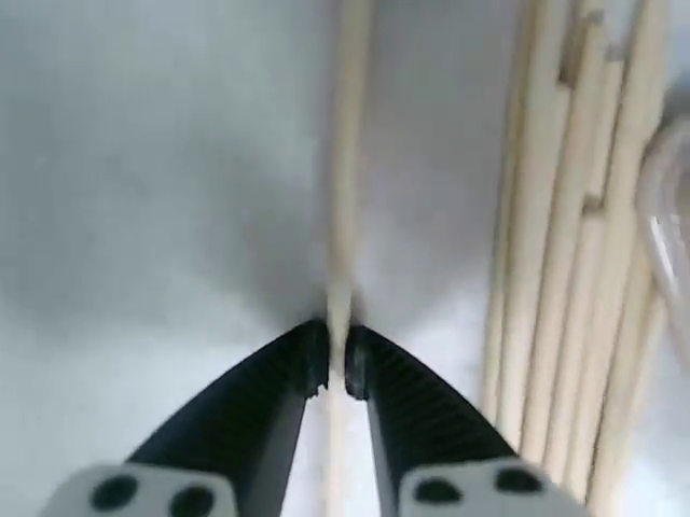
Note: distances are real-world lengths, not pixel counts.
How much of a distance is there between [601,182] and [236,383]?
0.305 ft

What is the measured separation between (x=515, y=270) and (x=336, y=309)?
45mm

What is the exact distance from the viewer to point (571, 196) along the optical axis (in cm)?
11.2

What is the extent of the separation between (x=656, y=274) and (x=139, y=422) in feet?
0.46

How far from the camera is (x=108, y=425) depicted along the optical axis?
135mm

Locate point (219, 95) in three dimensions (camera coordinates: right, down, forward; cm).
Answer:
(-3.0, -3.6, 10.6)

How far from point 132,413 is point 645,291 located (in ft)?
0.45

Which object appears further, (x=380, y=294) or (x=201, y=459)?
(x=380, y=294)

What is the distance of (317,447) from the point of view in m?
0.14

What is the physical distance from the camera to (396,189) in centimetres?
11.3

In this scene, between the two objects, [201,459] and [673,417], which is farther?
[673,417]

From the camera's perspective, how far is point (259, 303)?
4.81 inches

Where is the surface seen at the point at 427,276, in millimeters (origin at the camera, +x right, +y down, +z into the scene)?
(18, 4, 120)

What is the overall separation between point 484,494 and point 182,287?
0.08m

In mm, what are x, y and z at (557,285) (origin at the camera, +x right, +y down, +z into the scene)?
(50, 7, 120)

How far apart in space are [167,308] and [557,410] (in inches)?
4.23

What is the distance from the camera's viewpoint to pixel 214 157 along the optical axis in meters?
0.11

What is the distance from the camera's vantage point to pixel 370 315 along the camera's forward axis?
0.12 m

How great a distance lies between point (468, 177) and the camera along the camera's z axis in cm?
11.2

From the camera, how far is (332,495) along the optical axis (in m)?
0.15
